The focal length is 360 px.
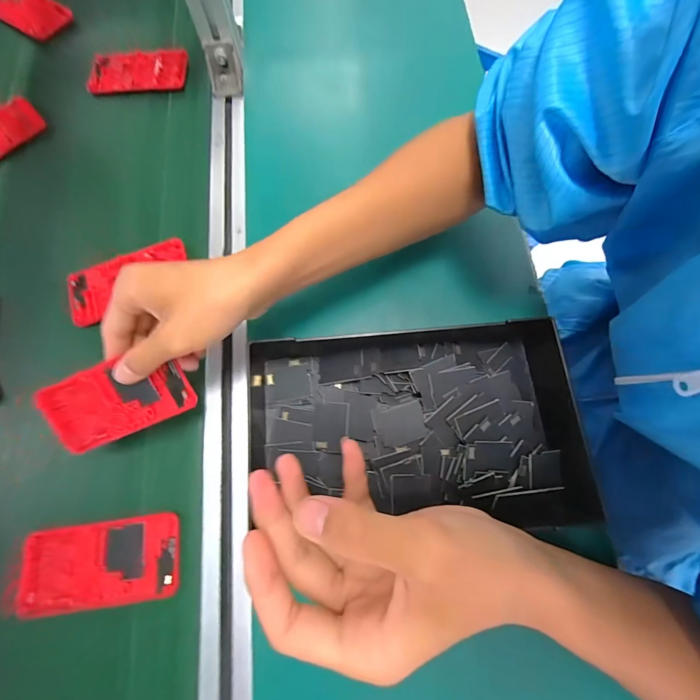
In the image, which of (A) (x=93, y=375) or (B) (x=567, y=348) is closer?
(A) (x=93, y=375)

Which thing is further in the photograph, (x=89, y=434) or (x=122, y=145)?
(x=122, y=145)

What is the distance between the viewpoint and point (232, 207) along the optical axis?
15.66 inches

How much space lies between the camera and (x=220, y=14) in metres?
0.40

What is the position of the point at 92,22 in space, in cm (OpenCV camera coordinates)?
(-37.4, -47.6, 52.4)

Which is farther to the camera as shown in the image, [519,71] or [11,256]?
[11,256]

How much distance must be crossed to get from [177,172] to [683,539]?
67.7cm

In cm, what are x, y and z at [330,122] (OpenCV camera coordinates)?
(-3.5, -41.2, 65.2)

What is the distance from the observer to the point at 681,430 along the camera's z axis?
0.21m

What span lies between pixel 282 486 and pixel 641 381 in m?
0.24

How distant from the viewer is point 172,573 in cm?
29.1

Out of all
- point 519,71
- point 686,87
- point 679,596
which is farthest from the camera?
point 679,596

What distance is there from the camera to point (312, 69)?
22.69 inches

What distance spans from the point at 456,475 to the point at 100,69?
63.3cm

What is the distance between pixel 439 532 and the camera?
0.522 feet

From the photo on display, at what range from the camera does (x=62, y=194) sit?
1.519 feet

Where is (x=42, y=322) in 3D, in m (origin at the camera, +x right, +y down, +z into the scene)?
(-0.354, -0.032, 0.416)

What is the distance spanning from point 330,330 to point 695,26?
295 mm

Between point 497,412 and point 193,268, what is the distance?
0.862 ft

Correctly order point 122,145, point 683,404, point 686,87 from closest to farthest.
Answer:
point 686,87 → point 683,404 → point 122,145

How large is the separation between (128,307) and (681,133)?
0.35 m

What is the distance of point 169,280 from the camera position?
25.5 cm

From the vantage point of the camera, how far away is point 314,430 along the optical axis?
312mm
